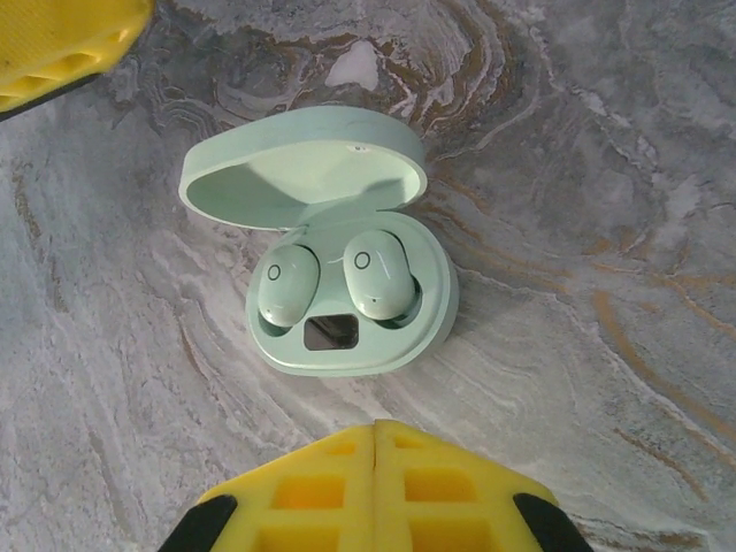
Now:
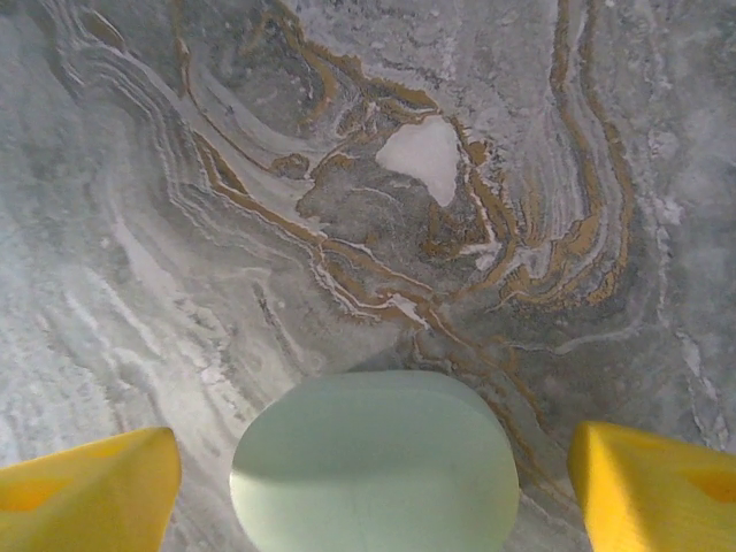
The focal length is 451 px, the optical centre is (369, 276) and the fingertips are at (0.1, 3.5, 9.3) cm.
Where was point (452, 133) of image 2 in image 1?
[369, 46]
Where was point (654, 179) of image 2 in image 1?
[515, 1]
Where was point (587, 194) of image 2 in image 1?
[469, 35]
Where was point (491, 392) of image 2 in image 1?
[434, 200]
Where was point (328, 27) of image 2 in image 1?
[289, 29]
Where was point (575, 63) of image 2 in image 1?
out of view
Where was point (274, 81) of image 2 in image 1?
[262, 72]
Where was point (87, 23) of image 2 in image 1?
[167, 94]
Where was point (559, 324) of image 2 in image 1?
[474, 127]
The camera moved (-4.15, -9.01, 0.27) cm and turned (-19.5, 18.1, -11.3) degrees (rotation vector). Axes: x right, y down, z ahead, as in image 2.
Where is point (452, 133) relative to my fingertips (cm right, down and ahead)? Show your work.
Same point in image 1: (369, 46)
Lens distortion: small
Without the rotation = (369, 46) rotated by (19.5, -18.1, 11.3) degrees = (280, -226)
Shift in y = -226 - 133 = -359 px
Pixels from centre = -226 - 276 = -502 px
Depth = (focal length * move down - pixels from centre * move ahead) / shift = (451 * (-9.01) - (-502) * 0.27) / (-359) = (-4063.51 - (-135.54)) / (-359) = -3927.97 / (-359) = 10.9 cm
Right of the camera = (x - centre x) * depth / focal length = (452 - 369) * 10.9 / 451 = 2.0 cm
Down from the camera = (y - centre y) * depth / focal length = (133 - 276) * 10.9 / 451 = -3.5 cm
Offset = (right, down, depth) - fingertips = (2.0, -3.5, 10.9) - (0.1, 3.5, 9.3) = (1.9, -7.0, 1.6) cm
Would closing now pinch that exact spot? no
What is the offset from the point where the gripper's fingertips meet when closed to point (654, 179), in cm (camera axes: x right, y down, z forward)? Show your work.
Same point in image 1: (515, 1)
Lens distortion: small
Without the rotation = (515, 1) rotated by (19.5, -18.1, 11.3) degrees = (467, -204)
Shift in y = -204 - 179 = -383 px
Pixels from centre = -204 - 276 = -480 px
Depth = (focal length * move down - pixels from centre * move ahead) / shift = (451 * (-9.01) - (-480) * 0.27) / (-383) = (-4063.51 - (-129.6)) / (-383) = -3933.91 / (-383) = 10.3 cm
Right of the camera = (x - centre x) * depth / focal length = (654 - 369) * 10.3 / 451 = 6.5 cm
Down from the camera = (y - centre y) * depth / focal length = (179 - 276) * 10.3 / 451 = -2.2 cm
Offset = (right, down, depth) - fingertips = (6.5, -2.2, 10.3) - (0.1, 3.5, 9.3) = (6.4, -5.7, 1.0) cm
Would closing now pinch that exact spot? no
